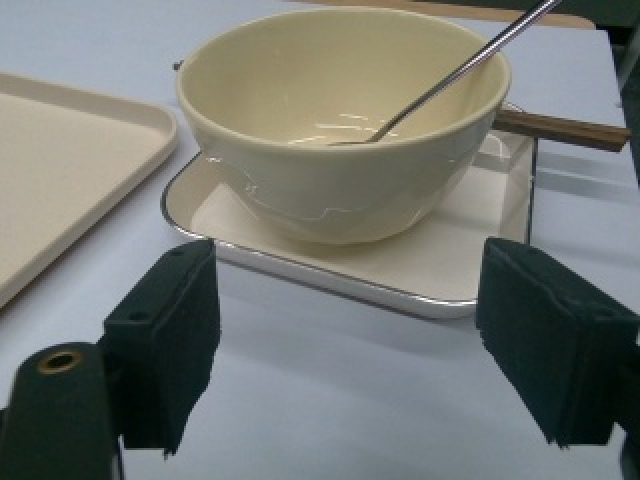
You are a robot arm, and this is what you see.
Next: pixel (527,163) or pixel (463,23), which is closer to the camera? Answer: Pixel (527,163).
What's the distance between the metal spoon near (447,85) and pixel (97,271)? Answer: 6.5 inches.
